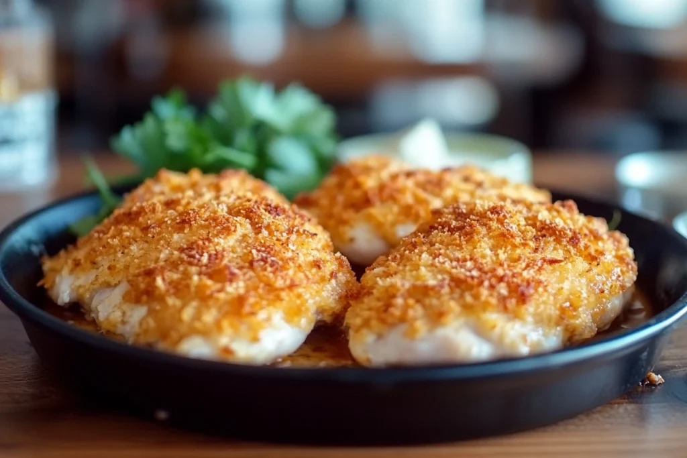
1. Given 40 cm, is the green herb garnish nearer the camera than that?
No
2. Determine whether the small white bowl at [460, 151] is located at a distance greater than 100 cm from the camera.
No
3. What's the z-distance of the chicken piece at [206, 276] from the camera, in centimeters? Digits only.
40.8
